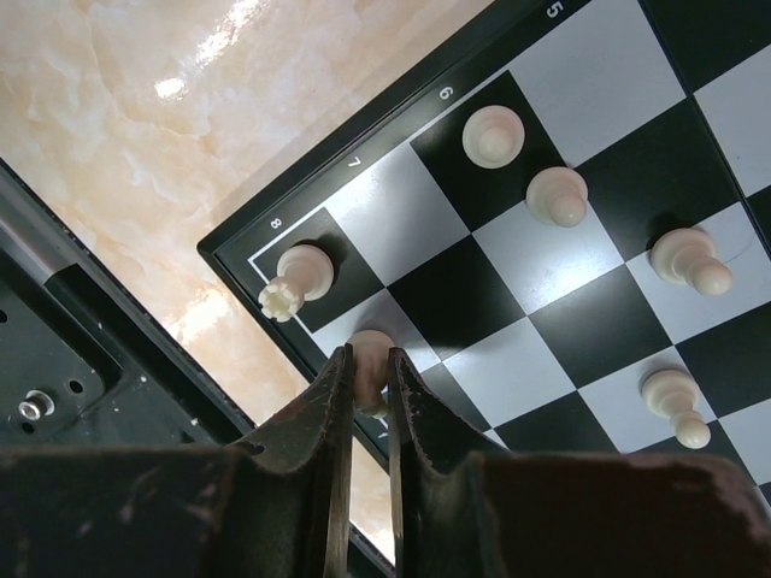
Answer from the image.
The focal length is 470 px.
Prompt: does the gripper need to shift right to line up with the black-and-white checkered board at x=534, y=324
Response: yes

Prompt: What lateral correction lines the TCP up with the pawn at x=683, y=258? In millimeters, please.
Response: right 81 millimeters

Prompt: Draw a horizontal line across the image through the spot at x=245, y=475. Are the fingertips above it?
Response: yes

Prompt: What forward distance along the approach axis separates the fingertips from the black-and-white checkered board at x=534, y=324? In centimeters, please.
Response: 0.6 centimeters

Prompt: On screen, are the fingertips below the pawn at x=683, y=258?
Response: yes

